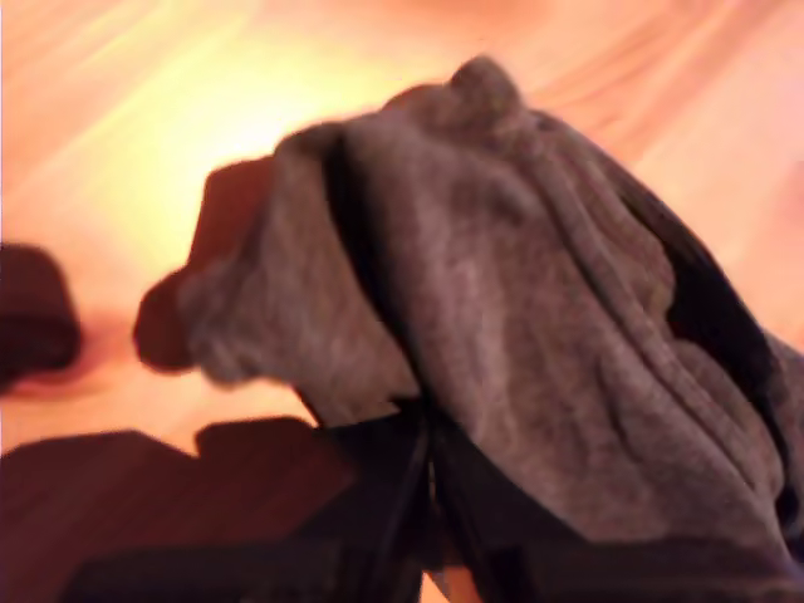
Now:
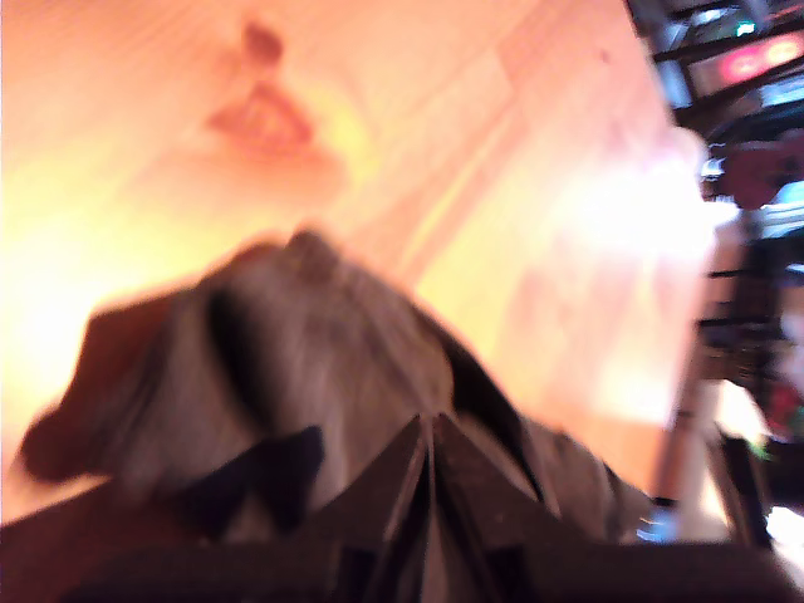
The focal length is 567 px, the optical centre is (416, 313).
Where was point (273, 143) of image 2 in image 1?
out of view
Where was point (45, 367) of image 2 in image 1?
[160, 229]
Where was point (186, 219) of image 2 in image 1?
[329, 53]
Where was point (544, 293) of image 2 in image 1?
out of view
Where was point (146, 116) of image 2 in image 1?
out of view
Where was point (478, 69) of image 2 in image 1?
out of view
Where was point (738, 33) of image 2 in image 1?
out of view
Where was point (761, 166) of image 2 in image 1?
out of view
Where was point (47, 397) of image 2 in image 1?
[162, 264]
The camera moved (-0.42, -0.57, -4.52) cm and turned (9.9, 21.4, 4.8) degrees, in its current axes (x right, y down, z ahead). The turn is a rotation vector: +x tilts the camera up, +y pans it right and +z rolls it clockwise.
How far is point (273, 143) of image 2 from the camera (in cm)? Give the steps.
Same point in image 1: out of view, so can't triangulate
Depth ~ 18.9 cm
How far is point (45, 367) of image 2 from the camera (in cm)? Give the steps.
Same point in image 1: (160, 229)
Lens distortion: small
Corrected for the turn = (160, 229) rotated by (-9.9, -21.4, -4.8) degrees = (-165, 357)
Parallax in x = -165 - 45 = -210 px
Pixels from centre = -165 - 416 = -581 px
Depth = (focal length * move right - pixels from centre * move ahead) / parallax = (567 * (-0.42) - (-581) * (-4.52)) / (-210) = (-238.14 - 2626.12) / (-210) = -2864.26 / (-210) = 13.6 cm
